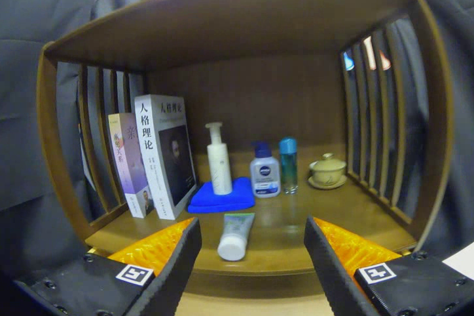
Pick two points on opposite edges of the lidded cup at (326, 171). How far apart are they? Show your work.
True size ≈ 8.1 cm
Endpoints: (309, 171), (345, 171)
Size in the image = 345 - 309 = 36 px
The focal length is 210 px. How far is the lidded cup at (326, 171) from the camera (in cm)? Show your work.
Depth = focal length * true size / size in the image = 210 * 8.1 / 36 = 47.2 cm
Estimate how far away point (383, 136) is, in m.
0.33
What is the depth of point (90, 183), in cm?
66.1
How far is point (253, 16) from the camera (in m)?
0.27
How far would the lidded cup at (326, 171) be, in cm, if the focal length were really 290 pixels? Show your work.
Depth = focal length * true size / size in the image = 290 * 8.1 / 36 = 65.2 cm
